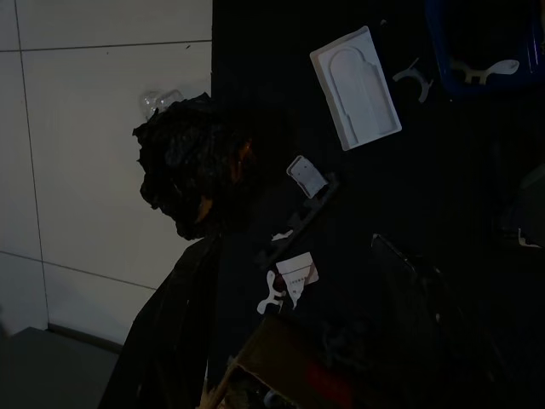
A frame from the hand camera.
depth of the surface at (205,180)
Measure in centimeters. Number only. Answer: 61.5
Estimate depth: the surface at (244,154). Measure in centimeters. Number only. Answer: 58.4
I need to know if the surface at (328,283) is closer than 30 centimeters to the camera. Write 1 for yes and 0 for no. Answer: 0
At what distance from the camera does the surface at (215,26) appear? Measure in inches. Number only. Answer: 23.7
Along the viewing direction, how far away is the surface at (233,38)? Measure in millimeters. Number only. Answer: 595
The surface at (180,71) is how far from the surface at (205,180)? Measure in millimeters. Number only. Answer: 218
